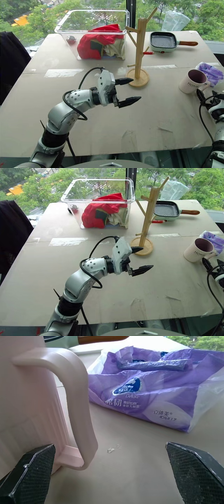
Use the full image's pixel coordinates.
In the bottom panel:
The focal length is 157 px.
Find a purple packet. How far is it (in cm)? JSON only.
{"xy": [156, 391], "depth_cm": 14.9}
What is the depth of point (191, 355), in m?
0.189
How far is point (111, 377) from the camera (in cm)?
18.7
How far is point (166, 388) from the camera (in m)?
0.152
